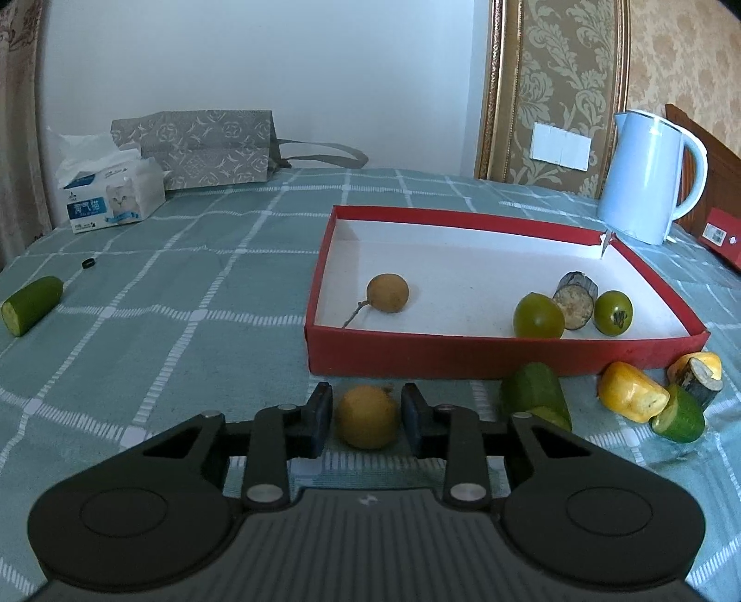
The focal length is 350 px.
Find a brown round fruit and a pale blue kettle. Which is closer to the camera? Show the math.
Brown round fruit: at (387, 293), depth: about 22.1 cm
Pale blue kettle: at (639, 205), depth: about 44.4 cm
Comparison: 22.1 < 44.4
Closer: brown round fruit
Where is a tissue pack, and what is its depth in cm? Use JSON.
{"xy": [124, 193], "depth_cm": 34.3}
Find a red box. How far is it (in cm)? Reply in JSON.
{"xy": [508, 258], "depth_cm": 31.5}
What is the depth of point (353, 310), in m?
0.23
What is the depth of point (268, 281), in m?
0.26
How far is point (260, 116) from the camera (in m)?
0.44
